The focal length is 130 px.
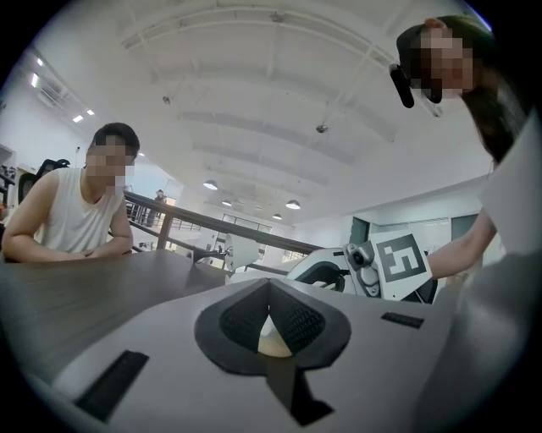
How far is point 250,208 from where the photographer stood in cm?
633.9

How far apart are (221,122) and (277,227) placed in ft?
16.799

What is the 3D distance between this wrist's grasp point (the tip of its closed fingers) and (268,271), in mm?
814

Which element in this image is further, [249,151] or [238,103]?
[249,151]

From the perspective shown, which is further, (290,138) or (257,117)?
(290,138)

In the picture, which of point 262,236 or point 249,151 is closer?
point 262,236

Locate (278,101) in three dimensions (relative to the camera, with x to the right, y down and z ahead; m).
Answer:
(0.188, -2.351, 2.080)

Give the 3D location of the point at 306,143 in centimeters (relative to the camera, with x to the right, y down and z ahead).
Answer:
(96.5, -190.1, 299.5)

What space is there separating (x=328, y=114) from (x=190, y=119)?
11.803 ft

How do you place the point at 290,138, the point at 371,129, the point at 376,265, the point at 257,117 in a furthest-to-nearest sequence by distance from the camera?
the point at 290,138
the point at 257,117
the point at 371,129
the point at 376,265

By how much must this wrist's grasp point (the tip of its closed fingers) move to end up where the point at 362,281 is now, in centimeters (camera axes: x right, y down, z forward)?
(11.2, 3.0, 2.2)

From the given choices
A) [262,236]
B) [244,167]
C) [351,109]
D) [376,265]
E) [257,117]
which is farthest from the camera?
[244,167]

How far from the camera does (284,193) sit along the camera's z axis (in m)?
5.328

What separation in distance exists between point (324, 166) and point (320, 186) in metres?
0.968

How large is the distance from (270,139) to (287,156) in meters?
0.731

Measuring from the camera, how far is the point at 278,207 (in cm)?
619.0

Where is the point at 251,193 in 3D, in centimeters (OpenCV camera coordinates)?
(-83.2, -107.3, 585.9)

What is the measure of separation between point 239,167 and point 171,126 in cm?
262.9

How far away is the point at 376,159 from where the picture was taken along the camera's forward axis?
7.907 ft

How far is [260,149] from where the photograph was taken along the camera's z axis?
3.617 m

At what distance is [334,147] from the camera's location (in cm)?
280.5

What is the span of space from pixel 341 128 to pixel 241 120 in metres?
2.395

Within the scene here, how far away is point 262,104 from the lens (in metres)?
2.240

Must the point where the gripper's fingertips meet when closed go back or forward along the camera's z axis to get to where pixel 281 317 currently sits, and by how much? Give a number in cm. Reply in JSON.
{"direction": "back", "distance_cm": 2.7}

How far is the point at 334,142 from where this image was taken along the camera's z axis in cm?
267.8

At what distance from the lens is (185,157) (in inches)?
156.97

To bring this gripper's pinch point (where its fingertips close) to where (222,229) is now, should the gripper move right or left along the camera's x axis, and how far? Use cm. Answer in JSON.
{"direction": "left", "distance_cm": 31.0}
